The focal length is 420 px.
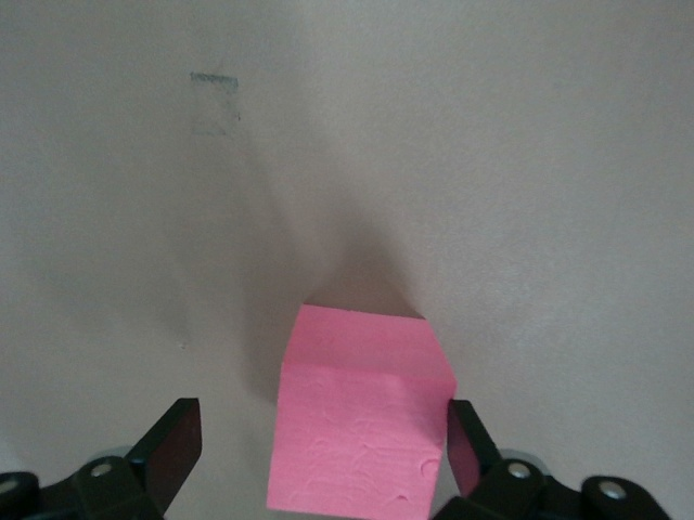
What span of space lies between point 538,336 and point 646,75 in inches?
4.68

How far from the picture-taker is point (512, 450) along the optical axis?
21.1 cm

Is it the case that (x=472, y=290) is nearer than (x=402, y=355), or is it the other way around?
(x=402, y=355)

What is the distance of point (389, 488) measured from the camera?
151mm

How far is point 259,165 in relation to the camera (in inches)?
7.11

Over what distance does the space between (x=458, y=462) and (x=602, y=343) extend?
107 mm

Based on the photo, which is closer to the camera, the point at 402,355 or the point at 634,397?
the point at 402,355

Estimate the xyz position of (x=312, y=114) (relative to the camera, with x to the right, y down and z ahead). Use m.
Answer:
(-0.016, -0.063, 0.176)

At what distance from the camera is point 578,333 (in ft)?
0.642

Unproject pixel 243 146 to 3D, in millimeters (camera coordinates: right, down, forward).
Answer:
(-46, -50, 179)

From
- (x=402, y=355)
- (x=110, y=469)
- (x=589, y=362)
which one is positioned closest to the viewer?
(x=110, y=469)

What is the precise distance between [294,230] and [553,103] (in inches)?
4.78

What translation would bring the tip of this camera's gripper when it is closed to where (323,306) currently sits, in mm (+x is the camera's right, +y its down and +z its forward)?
(-2, -43, 30)

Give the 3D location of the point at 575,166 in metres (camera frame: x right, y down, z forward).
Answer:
(0.096, -0.042, 0.179)

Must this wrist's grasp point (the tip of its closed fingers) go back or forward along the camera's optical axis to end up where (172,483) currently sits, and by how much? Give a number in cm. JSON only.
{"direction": "back", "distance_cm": 3.7}

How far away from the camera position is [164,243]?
18.8 cm

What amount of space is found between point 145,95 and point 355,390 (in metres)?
0.147

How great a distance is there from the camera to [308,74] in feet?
0.566

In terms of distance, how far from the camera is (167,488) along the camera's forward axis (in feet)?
0.407

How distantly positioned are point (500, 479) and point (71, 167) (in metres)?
0.202

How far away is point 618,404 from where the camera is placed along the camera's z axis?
8.03 inches

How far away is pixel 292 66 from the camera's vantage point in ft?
0.564

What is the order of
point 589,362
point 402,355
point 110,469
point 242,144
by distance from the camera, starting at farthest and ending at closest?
point 589,362
point 242,144
point 402,355
point 110,469

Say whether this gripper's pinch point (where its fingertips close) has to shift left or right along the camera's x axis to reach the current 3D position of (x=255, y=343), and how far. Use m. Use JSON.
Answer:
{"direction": "left", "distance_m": 0.035}

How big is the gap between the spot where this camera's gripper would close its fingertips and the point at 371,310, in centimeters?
5.5

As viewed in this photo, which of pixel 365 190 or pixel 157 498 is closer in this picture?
pixel 157 498

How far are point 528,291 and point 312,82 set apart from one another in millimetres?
132
